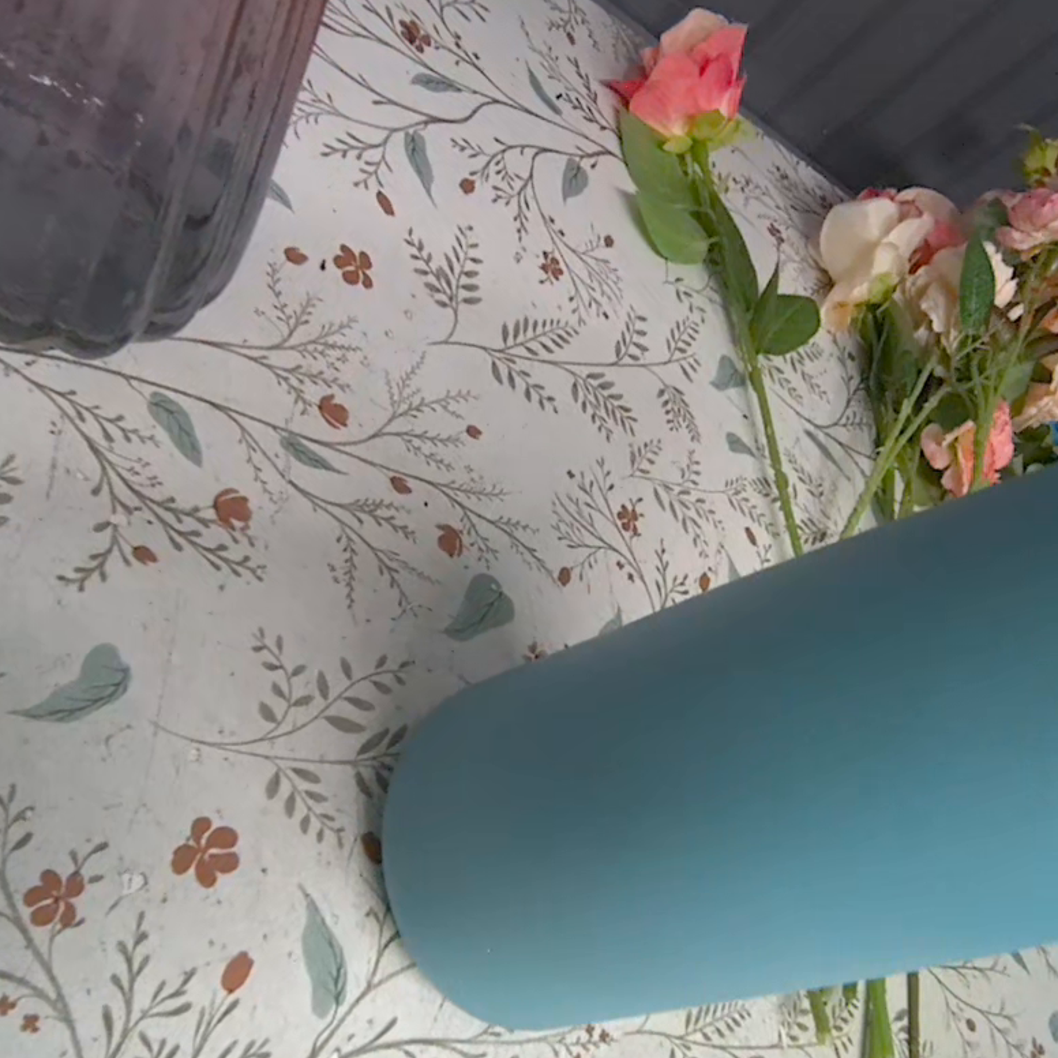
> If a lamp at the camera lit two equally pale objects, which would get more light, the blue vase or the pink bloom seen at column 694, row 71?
The blue vase
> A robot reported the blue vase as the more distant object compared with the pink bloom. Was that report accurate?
No
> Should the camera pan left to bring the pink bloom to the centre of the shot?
No
